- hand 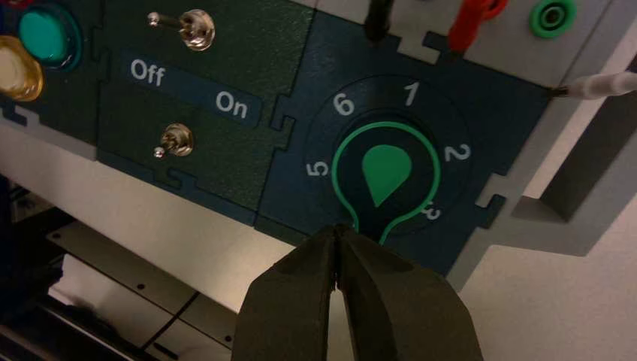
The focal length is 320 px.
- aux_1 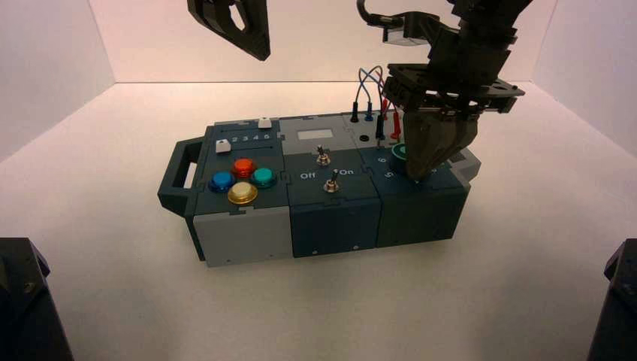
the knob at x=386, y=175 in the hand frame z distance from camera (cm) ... 12
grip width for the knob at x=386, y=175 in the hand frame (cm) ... 4
